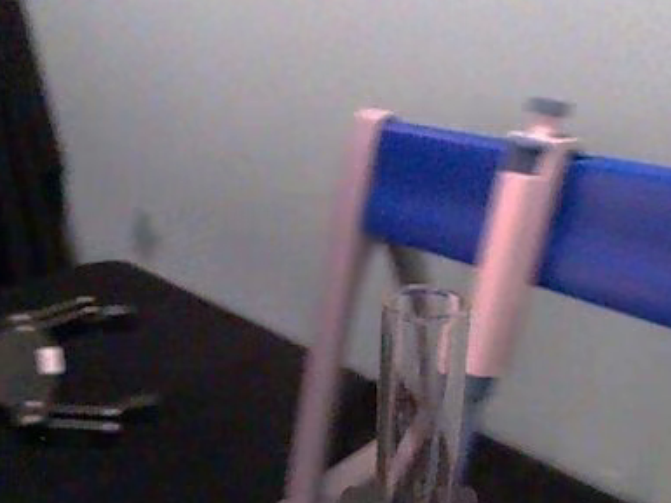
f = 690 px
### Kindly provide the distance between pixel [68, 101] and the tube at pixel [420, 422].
91.4 cm

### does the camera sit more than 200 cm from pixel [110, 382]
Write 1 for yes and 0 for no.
0

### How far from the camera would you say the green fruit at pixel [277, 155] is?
green fruit not visible

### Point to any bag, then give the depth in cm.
bag not found

